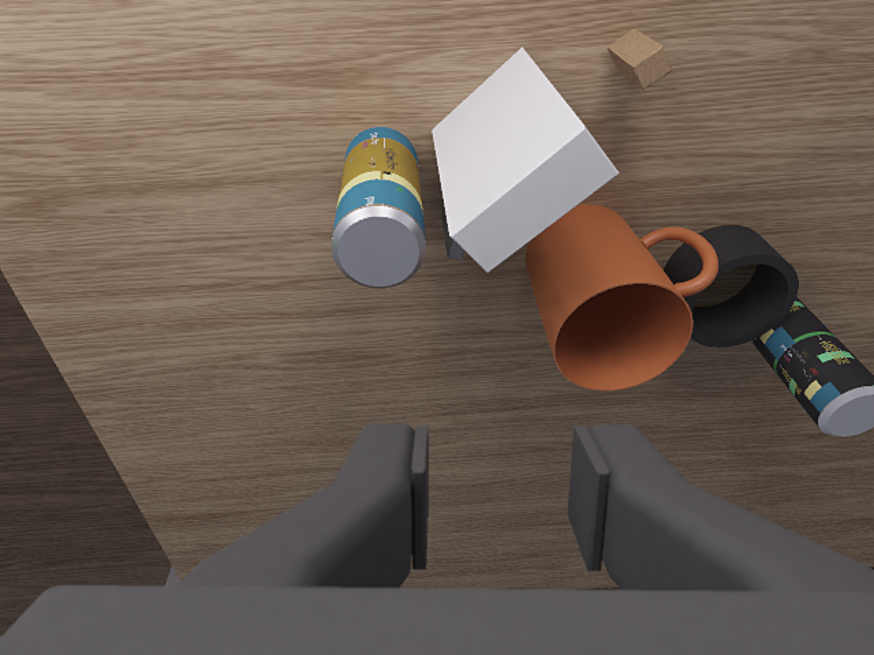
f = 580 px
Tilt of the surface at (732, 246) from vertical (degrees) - 0°
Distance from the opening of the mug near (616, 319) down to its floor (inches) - 4.5 inches
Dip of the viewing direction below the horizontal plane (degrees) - 52°
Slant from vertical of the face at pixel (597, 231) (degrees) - 2°
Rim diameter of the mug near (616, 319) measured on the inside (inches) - 3.6 inches
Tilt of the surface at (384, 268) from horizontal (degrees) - 0°
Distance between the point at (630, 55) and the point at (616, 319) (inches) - 7.9 inches
